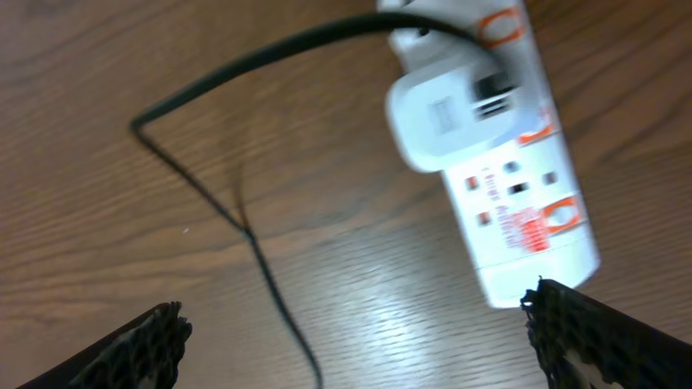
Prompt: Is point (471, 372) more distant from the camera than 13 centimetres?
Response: Yes

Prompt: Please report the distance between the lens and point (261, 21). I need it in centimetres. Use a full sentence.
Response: The distance from the camera to point (261, 21) is 23.2 centimetres.

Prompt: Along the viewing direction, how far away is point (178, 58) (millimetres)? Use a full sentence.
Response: Point (178, 58) lies at roughly 251 millimetres from the camera.

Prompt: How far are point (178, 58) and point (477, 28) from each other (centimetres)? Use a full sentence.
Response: The actual distance between point (178, 58) and point (477, 28) is close to 20.0 centimetres.

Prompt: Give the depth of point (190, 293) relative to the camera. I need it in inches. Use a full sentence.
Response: The estimated depth of point (190, 293) from the camera is 11.5 inches.

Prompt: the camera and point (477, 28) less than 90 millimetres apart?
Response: No

